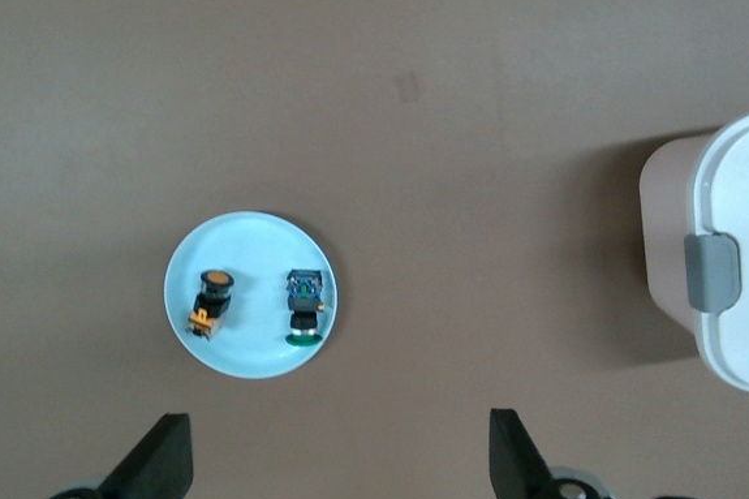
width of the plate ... 18 centimetres
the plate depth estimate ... 54 centimetres
